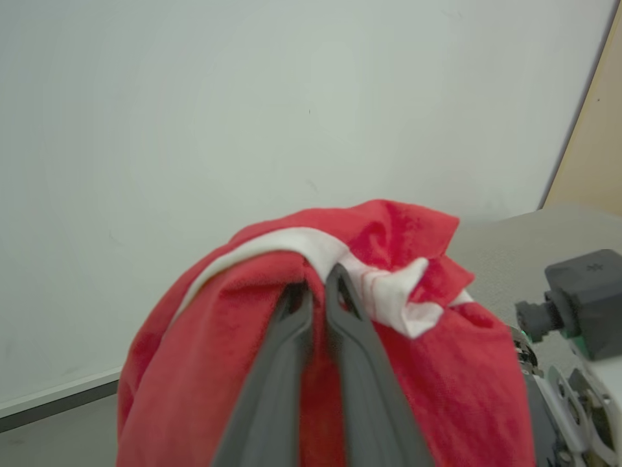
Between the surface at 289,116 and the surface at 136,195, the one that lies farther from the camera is the surface at 289,116.
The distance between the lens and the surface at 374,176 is 857 mm.
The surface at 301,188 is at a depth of 749 mm.
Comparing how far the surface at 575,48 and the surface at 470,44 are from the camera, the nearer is the surface at 470,44.
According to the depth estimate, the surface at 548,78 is 1118 mm from the camera.
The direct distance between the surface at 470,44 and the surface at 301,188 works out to 619 mm.
